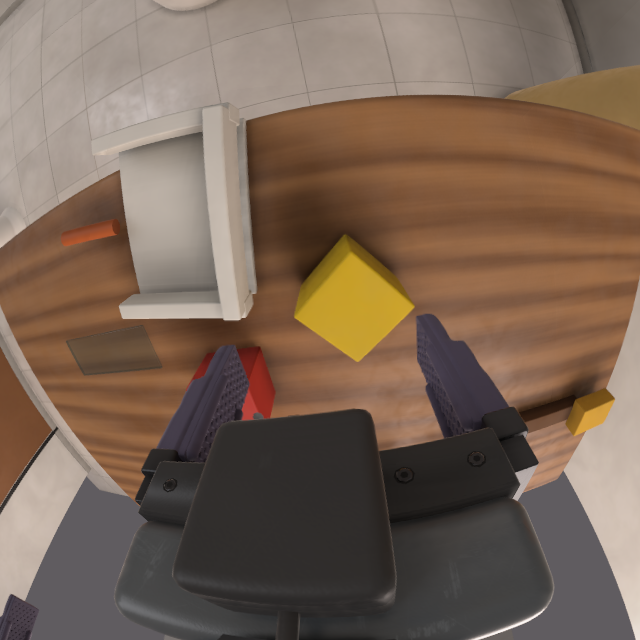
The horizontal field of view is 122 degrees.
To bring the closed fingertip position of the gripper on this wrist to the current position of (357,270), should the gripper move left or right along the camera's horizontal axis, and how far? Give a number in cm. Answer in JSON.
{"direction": "right", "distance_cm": 2.2}

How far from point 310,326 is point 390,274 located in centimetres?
8.4

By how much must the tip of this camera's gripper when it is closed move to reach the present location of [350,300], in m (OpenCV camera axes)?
(0.018, -0.031, 0.056)

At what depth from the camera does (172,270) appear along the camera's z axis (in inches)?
10.41

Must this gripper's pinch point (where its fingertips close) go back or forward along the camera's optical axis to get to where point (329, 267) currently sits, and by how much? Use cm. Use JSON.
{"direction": "forward", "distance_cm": 6.3}

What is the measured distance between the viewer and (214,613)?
3.5cm

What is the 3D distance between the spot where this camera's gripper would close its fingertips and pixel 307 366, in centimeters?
16.7

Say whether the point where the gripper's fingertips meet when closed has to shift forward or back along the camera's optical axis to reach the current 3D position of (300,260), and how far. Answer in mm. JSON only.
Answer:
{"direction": "forward", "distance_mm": 110}

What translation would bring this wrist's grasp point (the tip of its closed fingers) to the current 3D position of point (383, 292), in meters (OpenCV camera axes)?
(0.041, -0.037, 0.053)

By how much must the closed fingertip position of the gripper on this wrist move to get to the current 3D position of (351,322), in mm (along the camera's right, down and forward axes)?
(19, -15, 64)

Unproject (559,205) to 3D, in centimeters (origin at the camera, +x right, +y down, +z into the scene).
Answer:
(24.9, -11.9, 22.7)

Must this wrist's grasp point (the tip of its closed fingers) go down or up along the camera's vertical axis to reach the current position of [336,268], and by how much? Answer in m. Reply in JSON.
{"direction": "up", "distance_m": 0.053}

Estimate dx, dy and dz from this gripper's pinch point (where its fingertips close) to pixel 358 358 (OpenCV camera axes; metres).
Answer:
(0.027, 0.013, 0.079)

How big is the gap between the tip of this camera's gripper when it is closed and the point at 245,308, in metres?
0.107

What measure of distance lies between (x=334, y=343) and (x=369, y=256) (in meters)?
0.078

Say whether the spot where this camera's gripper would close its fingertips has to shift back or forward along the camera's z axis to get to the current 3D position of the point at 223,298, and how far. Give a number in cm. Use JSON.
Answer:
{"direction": "forward", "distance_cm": 6.1}

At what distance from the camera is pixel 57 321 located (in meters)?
0.305

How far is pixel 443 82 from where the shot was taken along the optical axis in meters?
0.756

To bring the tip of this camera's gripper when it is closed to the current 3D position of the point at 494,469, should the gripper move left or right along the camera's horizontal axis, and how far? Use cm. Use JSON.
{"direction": "right", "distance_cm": 3.6}

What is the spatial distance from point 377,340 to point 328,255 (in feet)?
0.276
